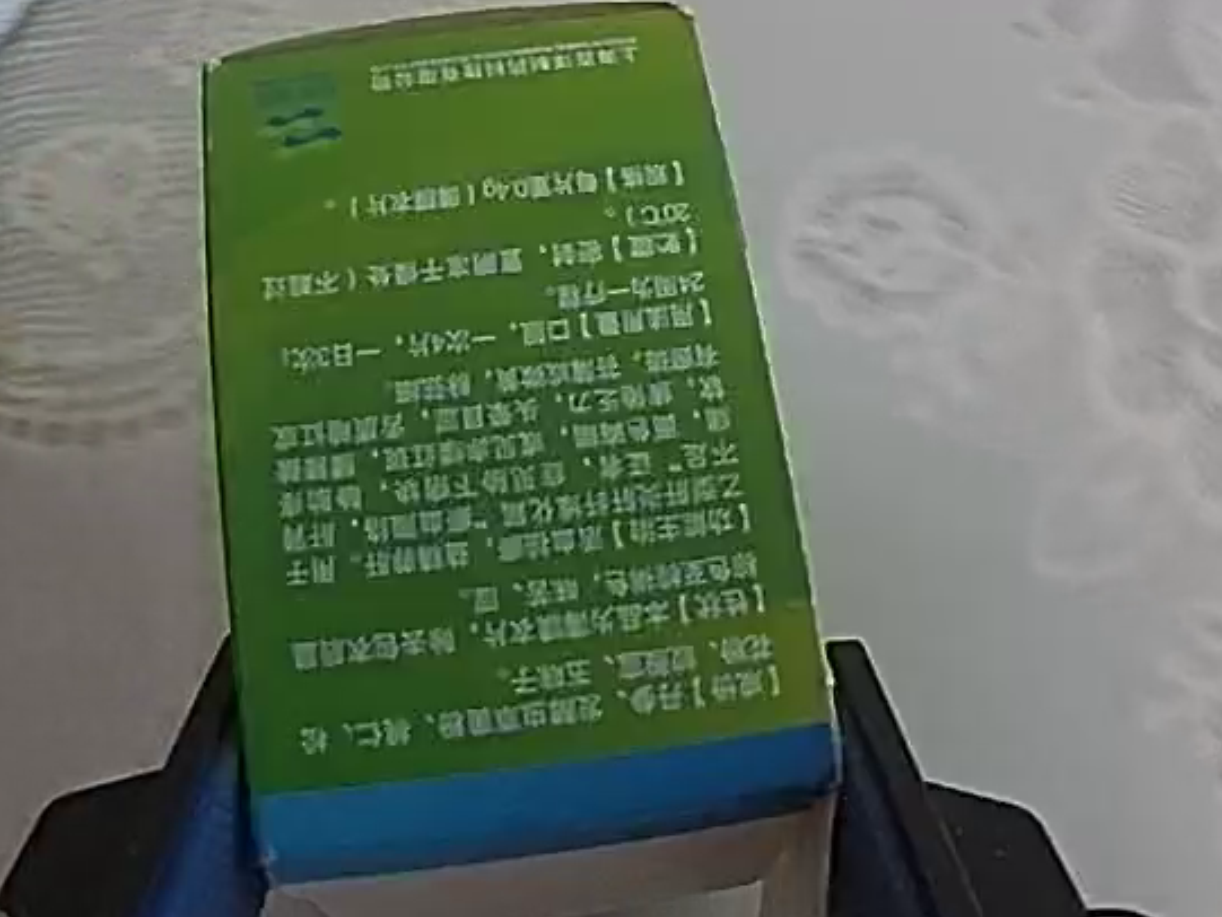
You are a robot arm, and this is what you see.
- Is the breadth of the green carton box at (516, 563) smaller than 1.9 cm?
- no
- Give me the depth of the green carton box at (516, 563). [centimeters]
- 10.7 cm
